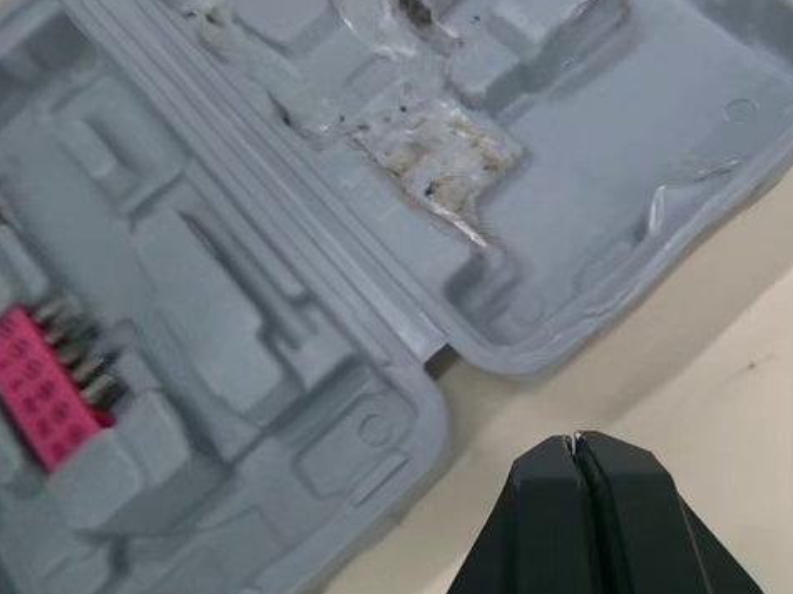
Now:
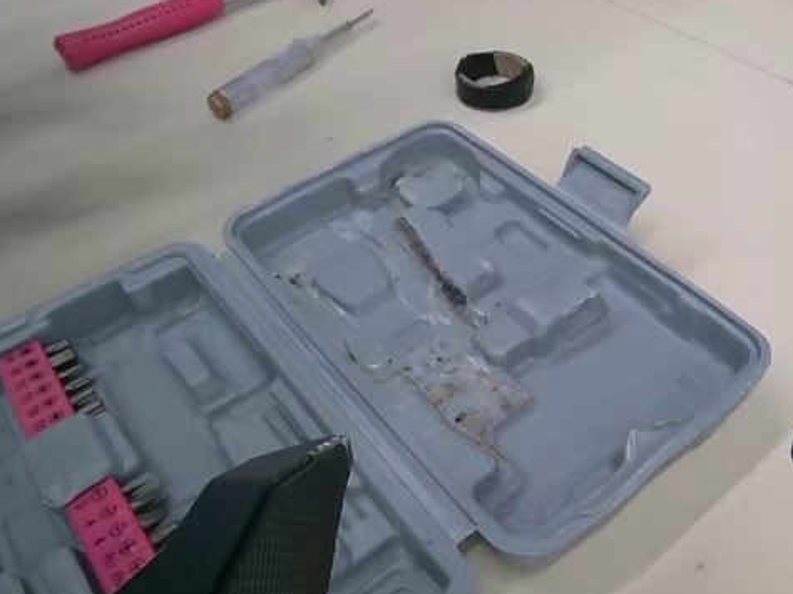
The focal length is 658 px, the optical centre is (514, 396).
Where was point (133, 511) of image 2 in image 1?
[48, 346]
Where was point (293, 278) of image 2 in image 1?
[210, 14]
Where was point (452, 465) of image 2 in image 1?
[419, 256]
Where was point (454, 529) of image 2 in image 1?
[420, 344]
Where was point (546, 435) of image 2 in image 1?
[545, 203]
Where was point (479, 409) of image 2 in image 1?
[455, 174]
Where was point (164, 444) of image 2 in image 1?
[81, 258]
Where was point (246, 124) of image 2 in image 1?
out of view
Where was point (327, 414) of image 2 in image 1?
[253, 202]
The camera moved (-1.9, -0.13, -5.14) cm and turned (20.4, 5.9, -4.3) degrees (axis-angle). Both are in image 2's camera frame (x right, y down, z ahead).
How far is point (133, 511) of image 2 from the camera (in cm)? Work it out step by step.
In image 1: (48, 346)
Lens distortion: too large to triangulate
Depth ≈ 20.0 cm
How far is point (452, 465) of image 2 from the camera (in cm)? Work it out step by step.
In image 1: (419, 256)
Lens distortion: small
Without the rotation = (419, 256) rotated by (-20.4, -5.9, 4.3) degrees = (352, 483)
Shift in x = 352 − 452 = -100 px
Pixels from centre = 352 − 514 = -162 px
Depth = (focal length × move right − pixels from centre × move ahead) / shift = (658 × (-1.9) − (-162) × (-5.14)) / (-100) = (-1250.2 − 832.68) / (-100) = -2082.88 / (-100) = 20.8 cm
